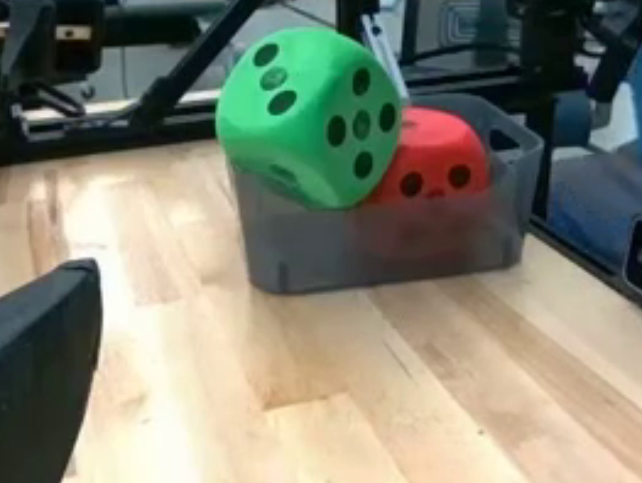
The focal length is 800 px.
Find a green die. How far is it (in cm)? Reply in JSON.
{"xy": [307, 106], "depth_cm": 41.9}
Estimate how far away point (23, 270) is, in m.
0.524
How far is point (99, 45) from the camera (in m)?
0.562
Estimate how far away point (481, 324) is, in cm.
44.6
